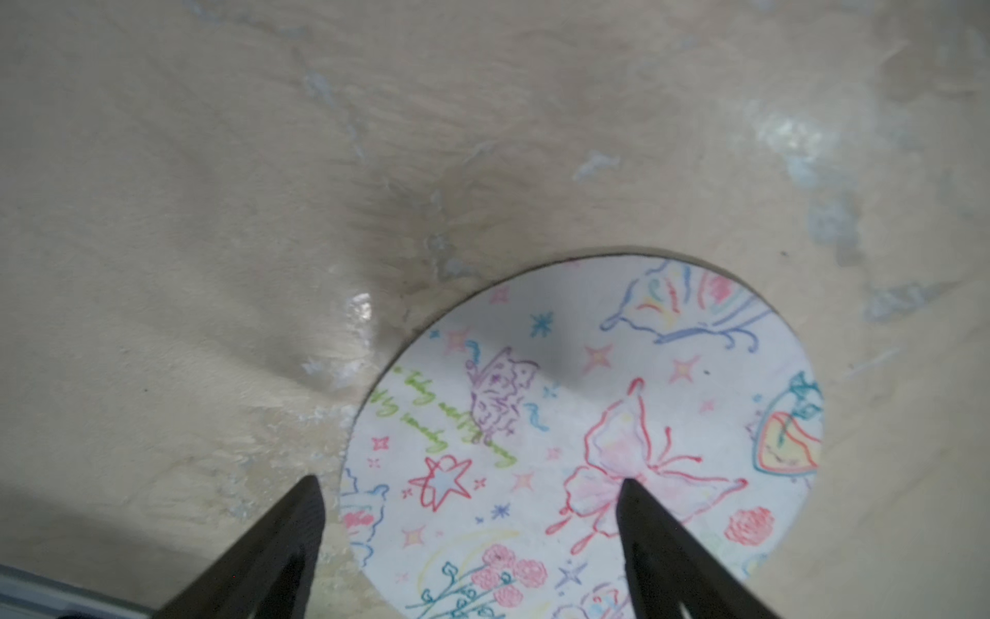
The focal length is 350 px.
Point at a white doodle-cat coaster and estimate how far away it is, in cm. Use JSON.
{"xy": [613, 368], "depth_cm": 11.9}
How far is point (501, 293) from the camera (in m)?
0.109
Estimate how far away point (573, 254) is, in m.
0.107
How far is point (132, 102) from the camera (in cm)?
9.2
